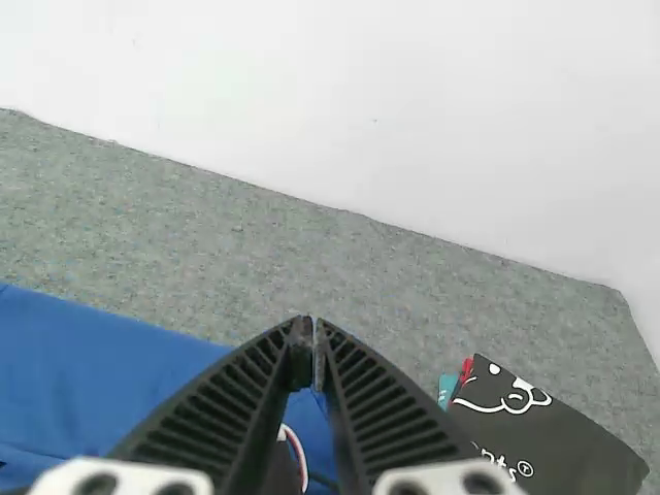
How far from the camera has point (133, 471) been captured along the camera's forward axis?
7.2 centimetres

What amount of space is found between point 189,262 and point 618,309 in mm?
561

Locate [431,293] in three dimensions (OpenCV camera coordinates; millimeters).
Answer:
(107, 53, 544)

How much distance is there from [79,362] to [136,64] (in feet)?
1.036

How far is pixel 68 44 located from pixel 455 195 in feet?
1.523

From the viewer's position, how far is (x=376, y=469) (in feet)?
0.263

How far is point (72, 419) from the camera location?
0.330 metres

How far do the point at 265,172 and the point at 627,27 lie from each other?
0.409 metres

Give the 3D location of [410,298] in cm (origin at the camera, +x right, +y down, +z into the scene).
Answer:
(8.0, 5.7, 52.7)

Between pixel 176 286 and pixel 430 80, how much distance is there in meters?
0.330

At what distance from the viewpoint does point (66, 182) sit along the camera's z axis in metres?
0.493

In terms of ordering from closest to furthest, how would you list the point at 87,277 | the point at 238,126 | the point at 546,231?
the point at 87,277 < the point at 238,126 < the point at 546,231

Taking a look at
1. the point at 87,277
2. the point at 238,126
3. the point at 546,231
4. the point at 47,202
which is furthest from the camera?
the point at 546,231

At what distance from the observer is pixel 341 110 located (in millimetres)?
518

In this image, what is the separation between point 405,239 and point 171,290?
0.975ft

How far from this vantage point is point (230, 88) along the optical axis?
508 mm

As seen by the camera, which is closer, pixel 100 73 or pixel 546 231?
pixel 100 73

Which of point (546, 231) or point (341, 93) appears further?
point (546, 231)

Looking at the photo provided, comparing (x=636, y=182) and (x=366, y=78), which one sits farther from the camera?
(x=636, y=182)

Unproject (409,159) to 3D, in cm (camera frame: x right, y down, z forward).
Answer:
(8.3, -10.6, 55.4)

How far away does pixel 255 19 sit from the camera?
0.458 meters

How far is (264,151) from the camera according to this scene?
22.03 inches

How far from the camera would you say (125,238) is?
0.463 m
